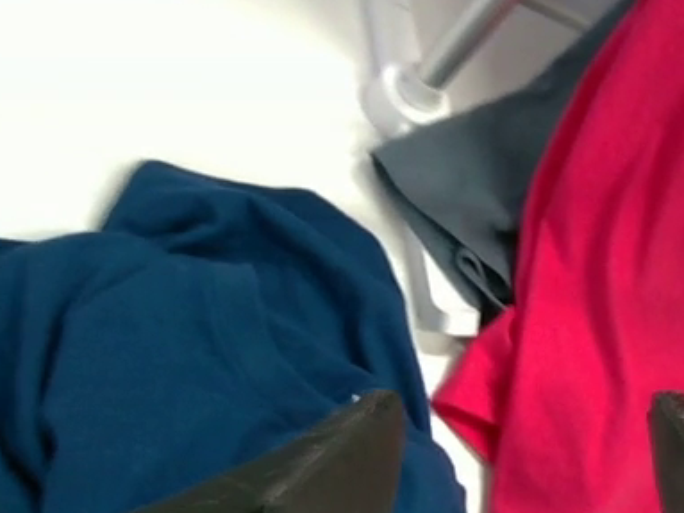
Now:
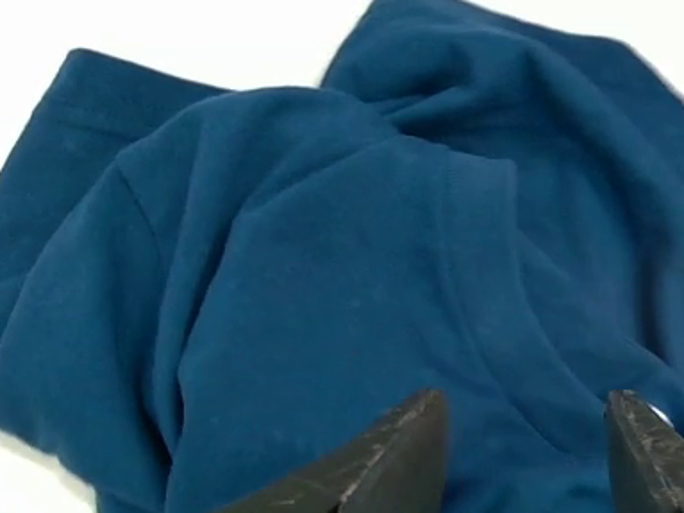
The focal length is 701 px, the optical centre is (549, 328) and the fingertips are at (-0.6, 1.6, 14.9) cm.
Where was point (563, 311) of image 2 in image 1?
[300, 350]
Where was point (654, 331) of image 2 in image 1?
[361, 358]
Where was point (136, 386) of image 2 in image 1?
out of view
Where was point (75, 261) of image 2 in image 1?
out of view
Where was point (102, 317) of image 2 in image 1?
out of view
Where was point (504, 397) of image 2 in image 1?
[269, 408]
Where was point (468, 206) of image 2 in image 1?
[228, 293]
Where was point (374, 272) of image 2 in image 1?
[169, 339]
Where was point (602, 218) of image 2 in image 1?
[314, 294]
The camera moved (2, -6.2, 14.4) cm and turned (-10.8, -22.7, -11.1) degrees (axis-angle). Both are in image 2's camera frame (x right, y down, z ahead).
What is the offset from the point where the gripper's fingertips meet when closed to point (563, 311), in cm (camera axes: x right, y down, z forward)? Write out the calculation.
In image 1: (300, 350)
Lens distortion: small
Without the rotation = (300, 350) rotated by (10.8, 22.7, 11.1) degrees = (598, 198)
Disparity in y = 198 − 311 = -113 px
Pixels from centre = 198 − 328 = -130 px
Depth = (focal length × move down − pixels from centre × move ahead) ÷ disparity = (701 × (-6.2) − (-130) × 14.4) ÷ (-113) = (-4346.2 − (-1872)) ÷ (-113) = -2474.2 ÷ (-113) = 21.9 cm
Right of the camera = (x − centre x) × depth ÷ focal length = (563 − 549) × 21.9 ÷ 701 = 0.4 cm
Down from the camera = (y − centre y) × depth ÷ focal length = (311 − 328) × 21.9 ÷ 701 = -0.5 cm
Offset = (right, down, depth) − fingertips = (0.4, -0.5, 21.9) − (-0.6, 1.6, 14.9) = (1.0, -2.1, 7.0) cm
Would the fingertips close on that exact spot? no
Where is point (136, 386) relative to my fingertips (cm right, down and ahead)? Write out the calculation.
In image 1: out of view, so can't triangulate
Estimated depth ≈ 19.4 cm
Right of the camera ≈ -11.6 cm
Down from the camera ≈ 1.6 cm
Offset = (right, down, depth) − fingertips = (-11.6, 1.6, 19.4) − (-0.6, 1.6, 14.9) = (-11.0, 0.0, 4.5) cm
Would the fingertips close on that exact spot? no
